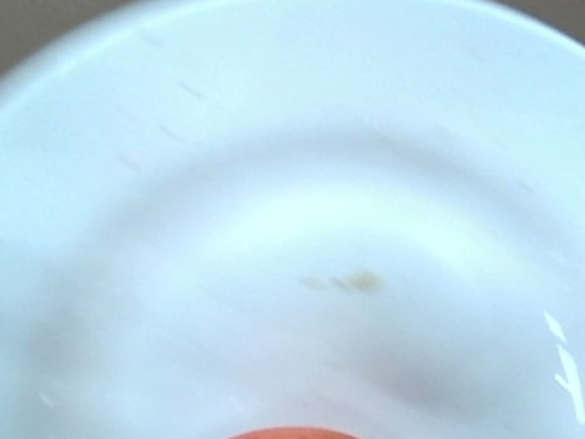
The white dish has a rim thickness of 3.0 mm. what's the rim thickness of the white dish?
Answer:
3.0 mm
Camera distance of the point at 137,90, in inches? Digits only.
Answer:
6.8
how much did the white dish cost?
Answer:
I can't tell its price from the photo.
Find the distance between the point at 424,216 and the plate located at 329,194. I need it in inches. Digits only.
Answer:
1.0
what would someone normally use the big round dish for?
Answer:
Serving or eating food
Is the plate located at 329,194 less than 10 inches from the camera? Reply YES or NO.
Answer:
YES
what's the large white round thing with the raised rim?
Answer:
It's a plate.
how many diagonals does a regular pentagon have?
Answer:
Five
